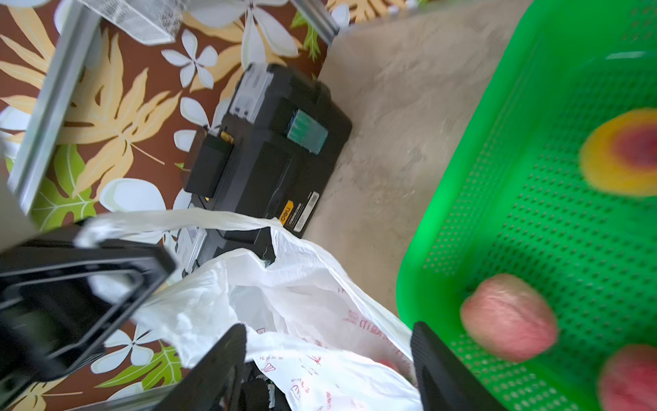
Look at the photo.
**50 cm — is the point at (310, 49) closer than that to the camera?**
No.

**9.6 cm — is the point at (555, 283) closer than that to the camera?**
No.

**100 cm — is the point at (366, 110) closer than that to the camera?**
Yes.

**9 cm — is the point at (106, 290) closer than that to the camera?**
No.

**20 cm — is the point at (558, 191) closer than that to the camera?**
No.

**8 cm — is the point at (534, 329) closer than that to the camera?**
No.

